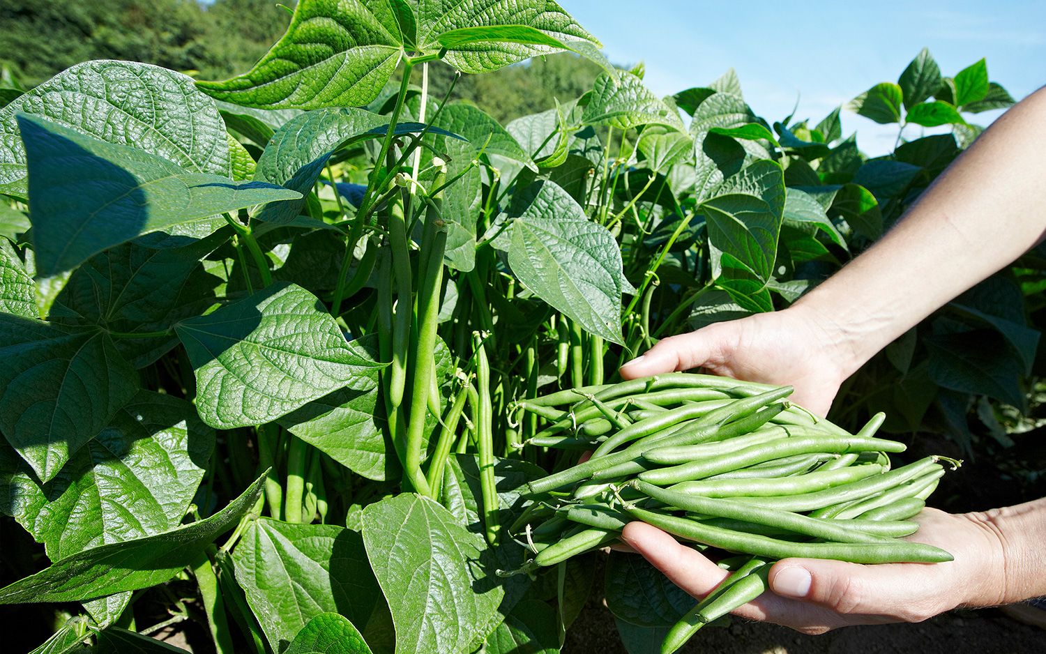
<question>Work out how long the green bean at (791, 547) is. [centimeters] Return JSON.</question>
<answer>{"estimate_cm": 13.0}</answer>
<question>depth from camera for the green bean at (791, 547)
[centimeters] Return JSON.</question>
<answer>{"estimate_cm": 25.7}</answer>
